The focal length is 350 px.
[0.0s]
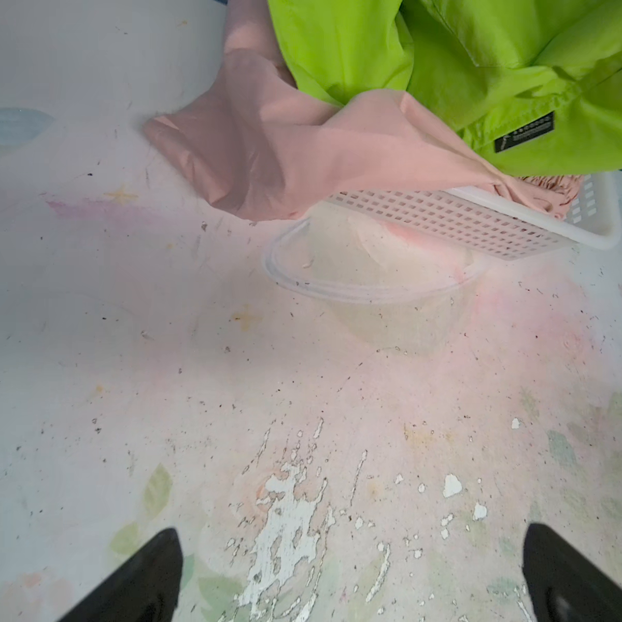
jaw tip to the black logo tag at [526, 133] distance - 29 cm
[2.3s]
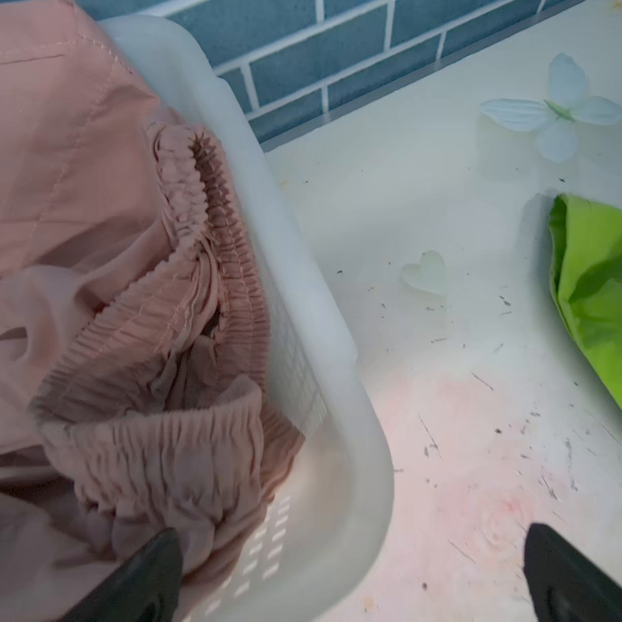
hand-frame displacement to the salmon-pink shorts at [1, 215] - Left: 19 cm, up: 6 cm, forward: 14 cm
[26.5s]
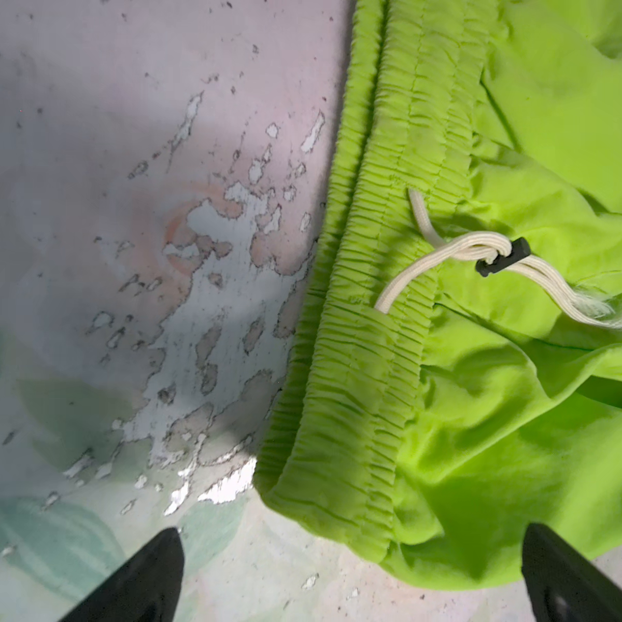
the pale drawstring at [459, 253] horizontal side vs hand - Right
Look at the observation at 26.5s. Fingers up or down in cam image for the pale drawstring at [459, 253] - Up
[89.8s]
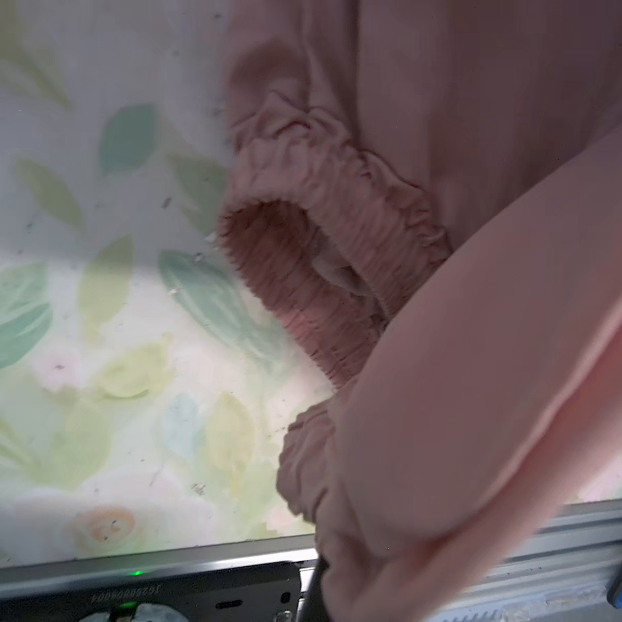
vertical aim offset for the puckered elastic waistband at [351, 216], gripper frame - Up: 7 cm
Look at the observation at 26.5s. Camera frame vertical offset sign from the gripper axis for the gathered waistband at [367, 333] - Up
